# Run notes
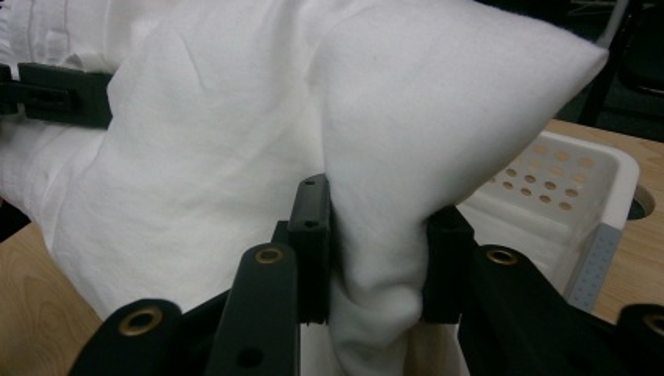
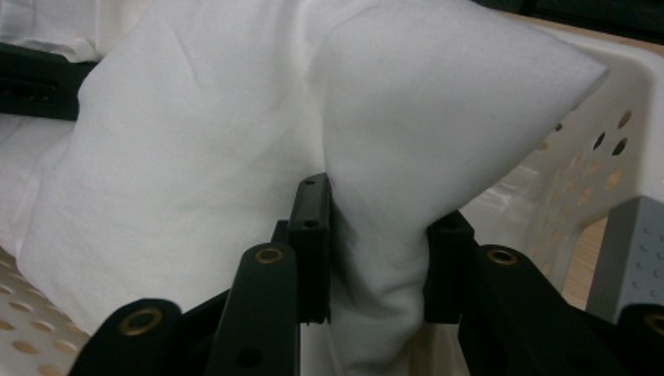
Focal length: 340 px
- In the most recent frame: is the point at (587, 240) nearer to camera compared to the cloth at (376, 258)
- no
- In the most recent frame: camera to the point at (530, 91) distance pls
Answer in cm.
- 6.5 centimeters
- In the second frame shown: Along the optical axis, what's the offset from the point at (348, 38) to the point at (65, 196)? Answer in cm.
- 4.8 centimeters
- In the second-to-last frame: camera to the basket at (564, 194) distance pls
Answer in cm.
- 26.9 centimeters
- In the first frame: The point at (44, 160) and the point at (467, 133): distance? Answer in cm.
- 18.3 centimeters
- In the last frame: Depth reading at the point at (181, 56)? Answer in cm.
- 11.7 centimeters
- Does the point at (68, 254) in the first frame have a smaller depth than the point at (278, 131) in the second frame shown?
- no
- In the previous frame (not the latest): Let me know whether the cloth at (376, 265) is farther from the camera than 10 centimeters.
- no
